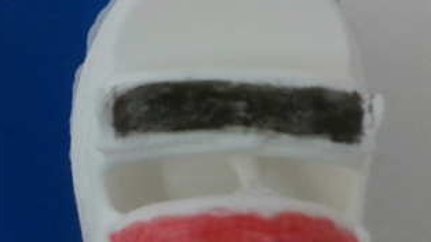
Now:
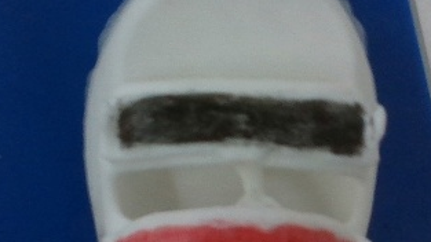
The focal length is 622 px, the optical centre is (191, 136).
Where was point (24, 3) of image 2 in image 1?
out of view
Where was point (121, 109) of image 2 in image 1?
moved
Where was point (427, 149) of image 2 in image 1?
hidden
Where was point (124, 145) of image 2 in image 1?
moved
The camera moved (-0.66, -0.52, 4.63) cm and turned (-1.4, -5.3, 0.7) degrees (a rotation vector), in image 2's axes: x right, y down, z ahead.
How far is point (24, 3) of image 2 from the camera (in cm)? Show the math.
In image 1: out of view, so can't triangulate
Estimated depth ≈ 13.1 cm
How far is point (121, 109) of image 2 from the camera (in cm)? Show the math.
In image 1: it moved, so can't triangulate
Estimated depth ≈ 10.4 cm
